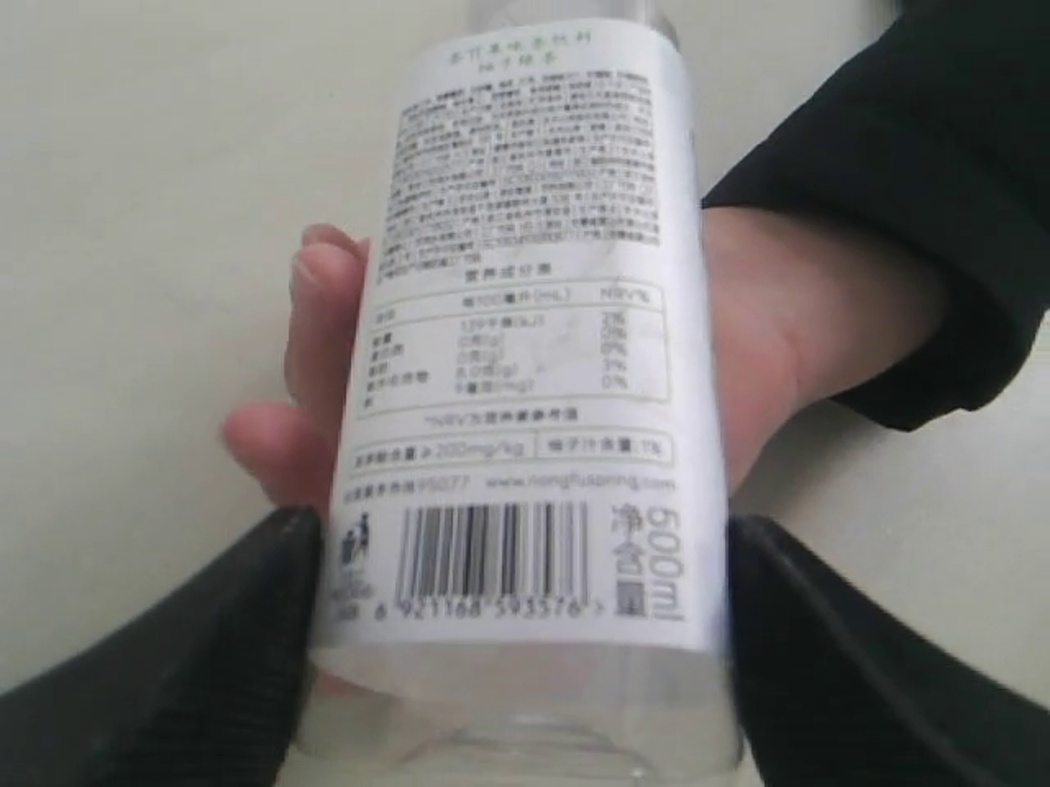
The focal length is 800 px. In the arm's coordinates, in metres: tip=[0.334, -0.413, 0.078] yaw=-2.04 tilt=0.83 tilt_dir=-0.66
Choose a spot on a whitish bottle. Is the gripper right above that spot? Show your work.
Whitish bottle: at (542, 328)
Going straight down, the gripper lands at: (532, 572)
Error right in the picture: about -0.005 m
Error up in the picture: about 0.028 m
Picture right, in the arm's axes = (cos(yaw), sin(yaw)) = (cos(-2.04), sin(-2.04)) = (-0.452, -0.892)
Picture up, in the arm's axes = (-sin(yaw), cos(yaw)) = (0.892, -0.452)
Move = error right * picture right + error up * picture up = -0.005 * (-0.452, -0.892) + 0.028 * (0.892, -0.452) = (0.027, -0.008) m
New position = tip + move = (0.334, -0.413) + (0.027, -0.008) = (0.361, -0.421) m
Length of the move = sqrt(0.027^2 + (-0.008)^2) = 0.028 m
Lined up (within 0.02 m)? 0.028 >= 0.02, so no
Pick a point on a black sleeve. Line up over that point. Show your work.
Black sleeve: at (886, 197)
Going straight down, the gripper lands at: (532, 572)
Error right in the picture: about 0.087 m
Error up in the picture: about 0.094 m
Picture right, in the arm's axes = (cos(yaw), sin(yaw)) = (cos(-2.04), sin(-2.04)) = (-0.452, -0.892)
Picture up, in the arm's axes = (-sin(yaw), cos(yaw)) = (0.892, -0.452)
Move = error right * picture right + error up * picture up = 0.087 * (-0.452, -0.892) + 0.094 * (0.892, -0.452) = (0.045, -0.120) m
New position = tip + move = (0.334, -0.413) + (0.045, -0.120) = (0.379, -0.533) m
Length of the move = sqrt(0.045^2 + (-0.120)^2) = 0.128 m
Already lined up (within 0.02 m)? 0.128 >= 0.02, so no
